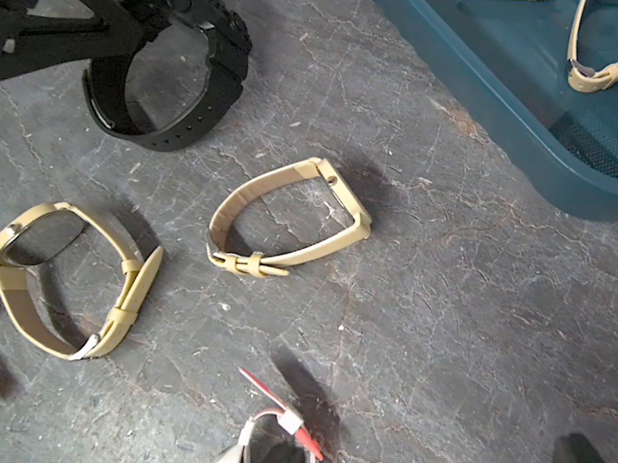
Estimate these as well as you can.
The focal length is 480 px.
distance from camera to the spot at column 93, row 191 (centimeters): 28.6
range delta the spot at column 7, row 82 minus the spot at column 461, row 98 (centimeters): 8.6
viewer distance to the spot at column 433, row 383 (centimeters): 21.5
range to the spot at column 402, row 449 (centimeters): 21.1
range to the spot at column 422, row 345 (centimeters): 22.2
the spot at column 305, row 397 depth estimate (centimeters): 22.8
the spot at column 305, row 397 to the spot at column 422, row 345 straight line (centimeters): 5.7
